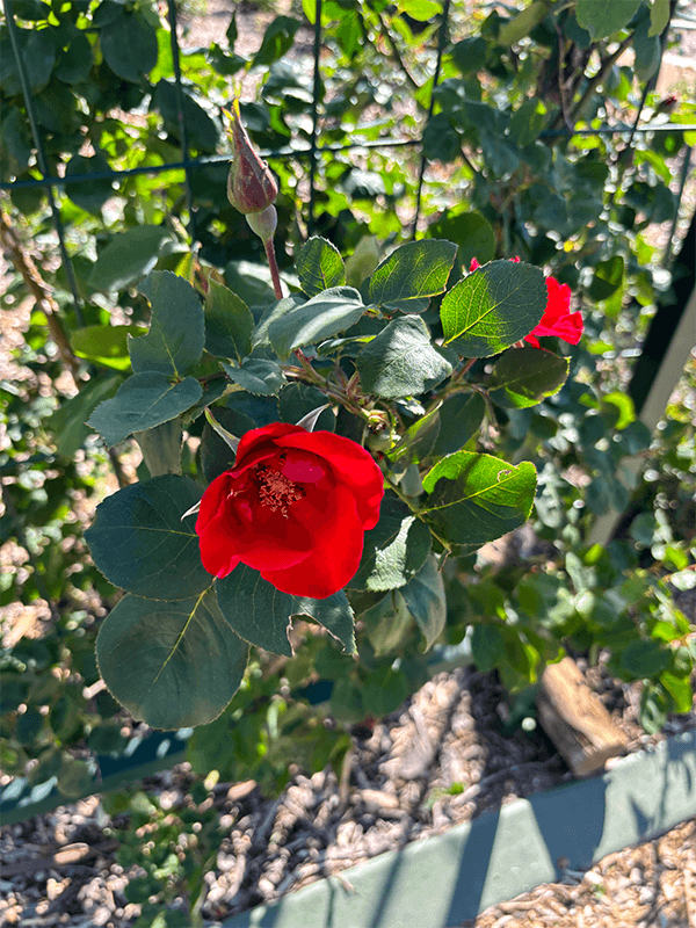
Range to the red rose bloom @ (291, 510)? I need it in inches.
Depth: 14.8 inches.
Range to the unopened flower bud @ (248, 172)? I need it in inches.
Depth: 15.9 inches.
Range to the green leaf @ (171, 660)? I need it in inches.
Depth: 17.5 inches.
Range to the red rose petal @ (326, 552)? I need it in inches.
Depth: 14.4 inches.
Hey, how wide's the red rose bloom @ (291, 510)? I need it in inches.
Roughly 2.7 inches.
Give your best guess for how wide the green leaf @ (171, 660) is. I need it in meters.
About 0.058 meters.
